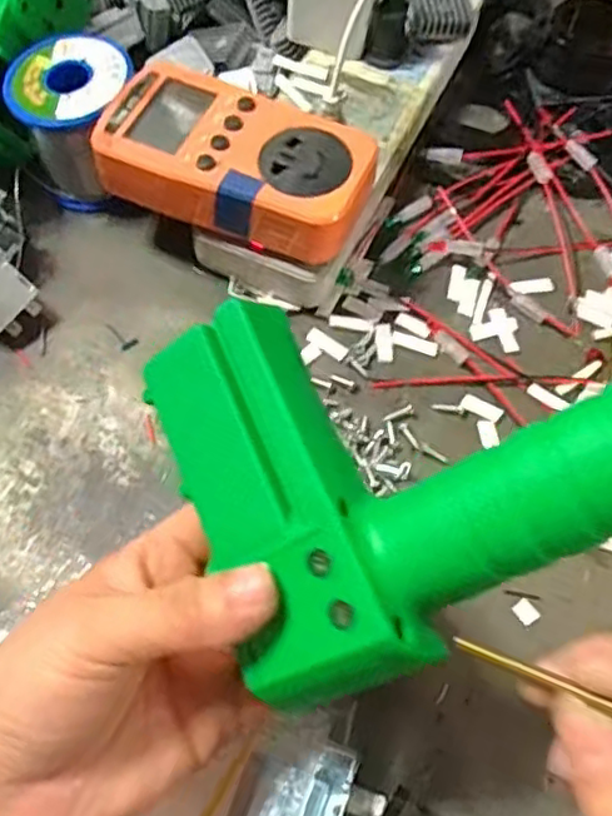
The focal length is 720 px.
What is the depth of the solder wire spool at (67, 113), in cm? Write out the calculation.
Opposite edges: (75, 32), (76, 200)
Real size ~ 9.2 cm
Size in pixels = sqrt((76 - 75)**2 + (200 - 32)**2) = 168 px
Distance = focal length * real size / size in pixels = 720 * 9.2 / 168 = 39.4 cm
